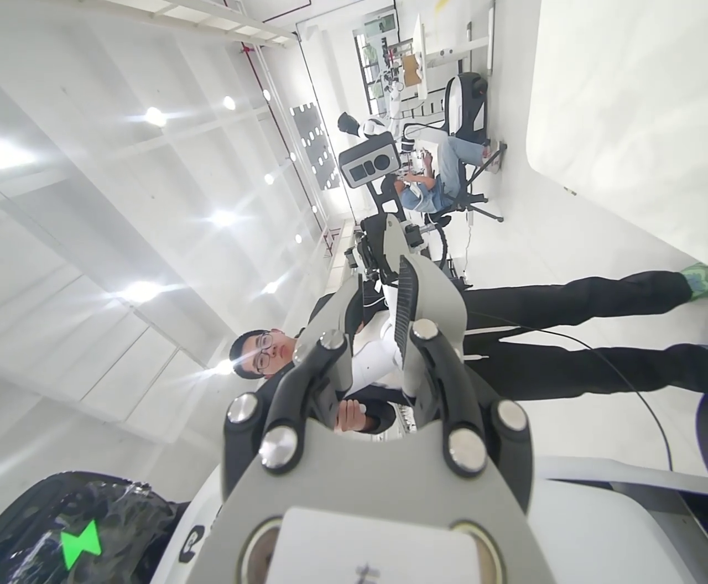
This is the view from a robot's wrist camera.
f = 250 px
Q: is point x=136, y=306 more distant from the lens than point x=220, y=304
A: no
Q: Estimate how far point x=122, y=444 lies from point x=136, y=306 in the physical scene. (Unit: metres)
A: 1.86 metres
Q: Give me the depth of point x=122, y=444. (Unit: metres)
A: 3.32 metres
